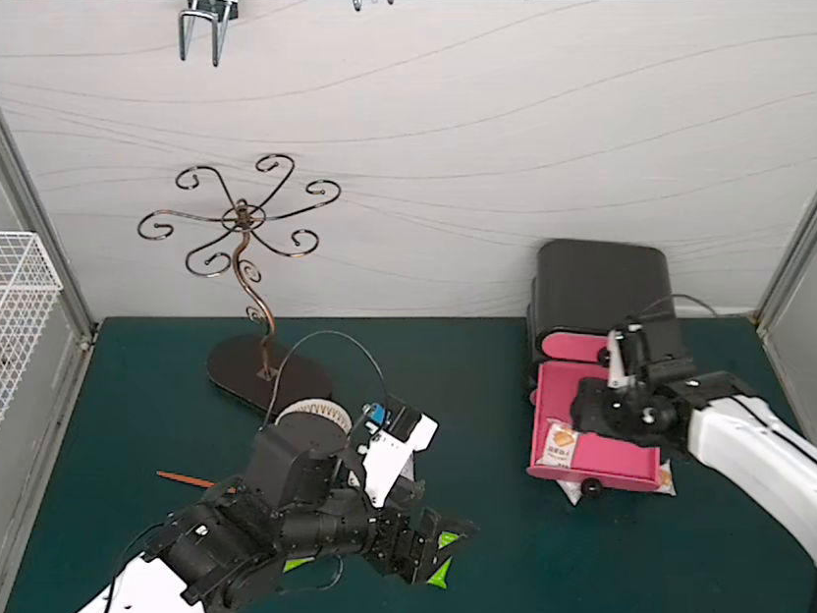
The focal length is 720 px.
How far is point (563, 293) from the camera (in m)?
1.07
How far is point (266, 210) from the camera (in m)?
0.93
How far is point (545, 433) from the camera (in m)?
1.02
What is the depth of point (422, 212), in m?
1.12
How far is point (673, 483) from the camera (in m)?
1.03
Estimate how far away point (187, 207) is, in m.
0.93
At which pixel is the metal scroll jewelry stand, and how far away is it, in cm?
(263, 368), 114.0 cm
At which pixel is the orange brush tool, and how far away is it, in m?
(216, 486), 0.577 m
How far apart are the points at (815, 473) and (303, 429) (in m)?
0.39
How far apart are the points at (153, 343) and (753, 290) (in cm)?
103.4
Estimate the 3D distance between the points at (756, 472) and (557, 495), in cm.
44.4
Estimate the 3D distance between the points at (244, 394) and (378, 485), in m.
0.54
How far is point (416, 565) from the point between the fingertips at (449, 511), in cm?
10.2
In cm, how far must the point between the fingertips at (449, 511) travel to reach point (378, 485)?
10.7
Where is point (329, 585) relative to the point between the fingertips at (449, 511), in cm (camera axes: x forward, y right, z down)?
-5.9, -11.2, 5.7
